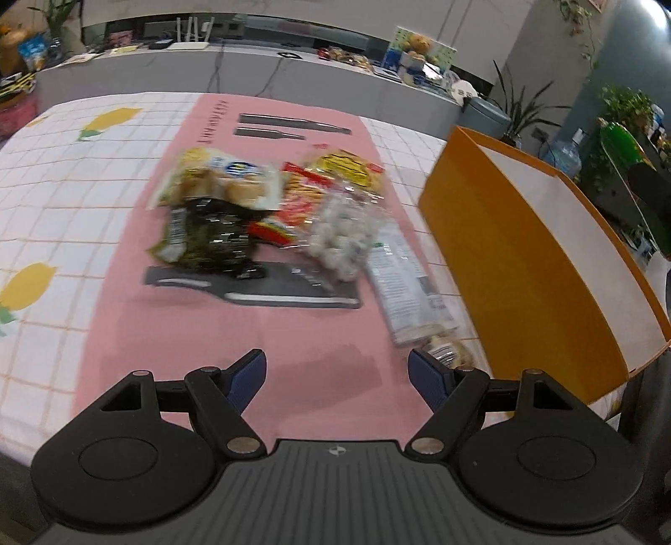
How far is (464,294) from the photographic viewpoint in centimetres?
28.1

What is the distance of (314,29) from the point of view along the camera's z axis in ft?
4.045

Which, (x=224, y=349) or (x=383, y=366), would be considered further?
(x=383, y=366)

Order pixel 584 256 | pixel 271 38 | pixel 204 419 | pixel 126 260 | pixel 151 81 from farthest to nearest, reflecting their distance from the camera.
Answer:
pixel 271 38
pixel 151 81
pixel 584 256
pixel 126 260
pixel 204 419

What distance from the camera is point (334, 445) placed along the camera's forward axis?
61 mm

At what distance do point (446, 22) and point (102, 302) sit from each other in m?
1.921

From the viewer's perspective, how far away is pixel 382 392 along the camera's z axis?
0.673ft

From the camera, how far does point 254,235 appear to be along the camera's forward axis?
0.245 metres

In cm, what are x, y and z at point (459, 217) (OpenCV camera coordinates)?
(12.1, -6.4, 28.9)

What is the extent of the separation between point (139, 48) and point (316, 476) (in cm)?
183.1

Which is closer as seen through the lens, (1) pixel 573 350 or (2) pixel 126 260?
(1) pixel 573 350

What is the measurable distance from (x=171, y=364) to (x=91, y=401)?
0.065 metres

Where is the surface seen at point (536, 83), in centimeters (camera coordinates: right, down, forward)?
(130.1, -130.4, 143.5)

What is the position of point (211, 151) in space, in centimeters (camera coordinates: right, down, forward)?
(-12.3, -12.8, 27.0)

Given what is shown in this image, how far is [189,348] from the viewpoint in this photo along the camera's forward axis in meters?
0.189

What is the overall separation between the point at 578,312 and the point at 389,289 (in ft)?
0.492

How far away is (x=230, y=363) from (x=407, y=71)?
166.3 cm

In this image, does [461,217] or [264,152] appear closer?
[461,217]

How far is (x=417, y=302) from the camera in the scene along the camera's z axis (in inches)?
9.91

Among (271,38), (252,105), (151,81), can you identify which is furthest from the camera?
(271,38)

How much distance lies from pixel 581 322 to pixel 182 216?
0.312 m

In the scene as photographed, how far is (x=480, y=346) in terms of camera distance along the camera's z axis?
25.4cm

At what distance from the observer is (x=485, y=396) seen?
0.084 m
